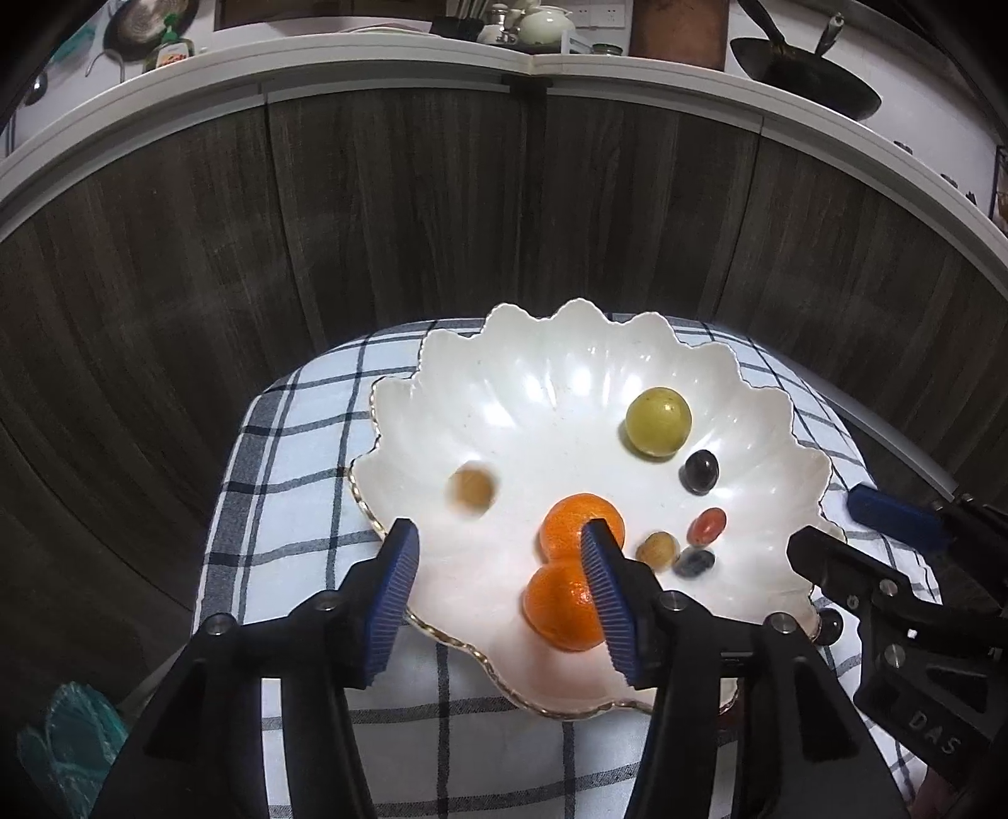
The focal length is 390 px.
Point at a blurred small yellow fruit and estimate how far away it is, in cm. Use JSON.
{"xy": [471, 488], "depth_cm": 23.5}
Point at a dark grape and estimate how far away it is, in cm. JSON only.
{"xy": [700, 471], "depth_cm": 23.0}
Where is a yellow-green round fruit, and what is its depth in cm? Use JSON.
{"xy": [659, 420], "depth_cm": 23.8}
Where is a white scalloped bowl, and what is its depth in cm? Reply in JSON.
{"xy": [548, 384], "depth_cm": 29.0}
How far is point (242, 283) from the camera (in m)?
0.328
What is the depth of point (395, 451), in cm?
20.2
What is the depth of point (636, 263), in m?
0.554
